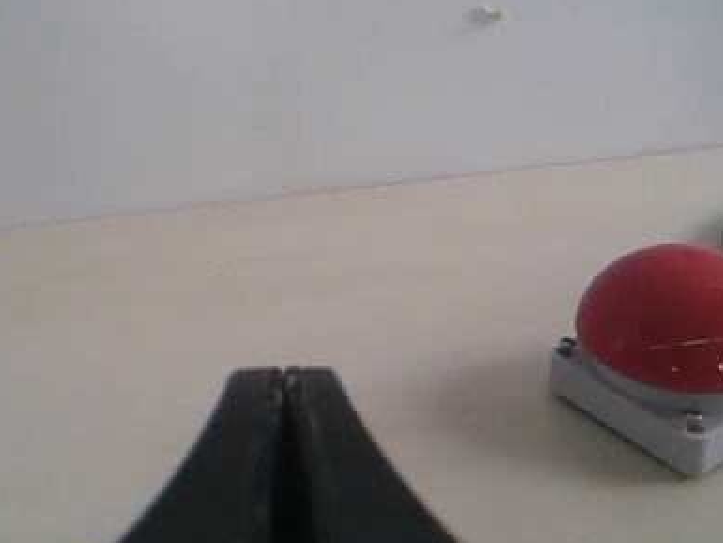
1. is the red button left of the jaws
Nope
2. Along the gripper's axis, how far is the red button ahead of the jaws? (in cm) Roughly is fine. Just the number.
26
